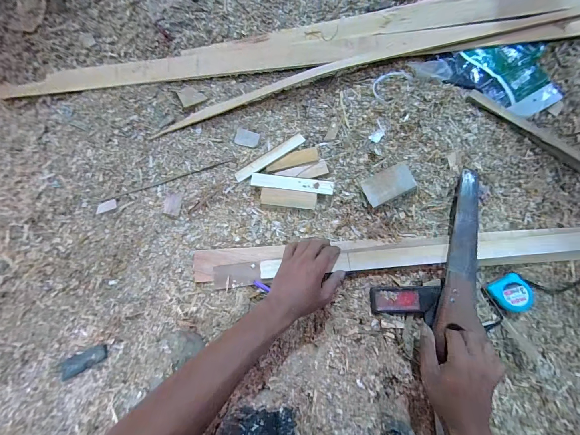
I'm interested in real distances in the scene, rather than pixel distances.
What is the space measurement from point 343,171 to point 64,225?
53.0 cm

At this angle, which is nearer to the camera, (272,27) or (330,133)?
(330,133)

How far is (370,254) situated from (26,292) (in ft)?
1.975

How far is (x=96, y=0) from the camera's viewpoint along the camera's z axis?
1.988 feet

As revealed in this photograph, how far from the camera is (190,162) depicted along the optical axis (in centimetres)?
53.5

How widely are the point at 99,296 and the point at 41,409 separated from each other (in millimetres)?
186

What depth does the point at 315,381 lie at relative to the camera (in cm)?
43.7

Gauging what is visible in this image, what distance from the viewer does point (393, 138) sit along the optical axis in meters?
0.523

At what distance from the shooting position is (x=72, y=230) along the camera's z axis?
497 mm

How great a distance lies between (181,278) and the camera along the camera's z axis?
48.1cm

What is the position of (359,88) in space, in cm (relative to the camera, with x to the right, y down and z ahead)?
(14.3, -26.5, 55.3)

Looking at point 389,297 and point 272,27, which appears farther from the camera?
point 272,27

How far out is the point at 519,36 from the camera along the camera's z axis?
0.549 meters

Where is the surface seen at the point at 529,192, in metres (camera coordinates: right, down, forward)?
(0.437, -0.046, 0.490)

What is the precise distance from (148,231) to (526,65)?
810 millimetres

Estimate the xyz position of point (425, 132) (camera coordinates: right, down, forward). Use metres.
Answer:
(0.261, -0.163, 0.517)

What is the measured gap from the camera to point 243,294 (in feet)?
1.460

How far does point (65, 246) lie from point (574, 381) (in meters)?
0.884

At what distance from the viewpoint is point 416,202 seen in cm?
49.1

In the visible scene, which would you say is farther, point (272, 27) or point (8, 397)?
point (272, 27)

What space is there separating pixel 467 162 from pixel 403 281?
253 mm
